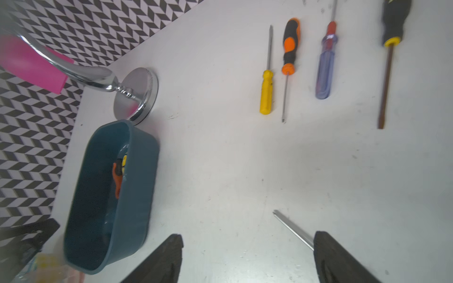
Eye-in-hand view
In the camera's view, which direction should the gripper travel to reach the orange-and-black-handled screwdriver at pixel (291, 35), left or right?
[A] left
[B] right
B
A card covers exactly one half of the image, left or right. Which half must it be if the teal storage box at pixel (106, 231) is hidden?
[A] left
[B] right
A
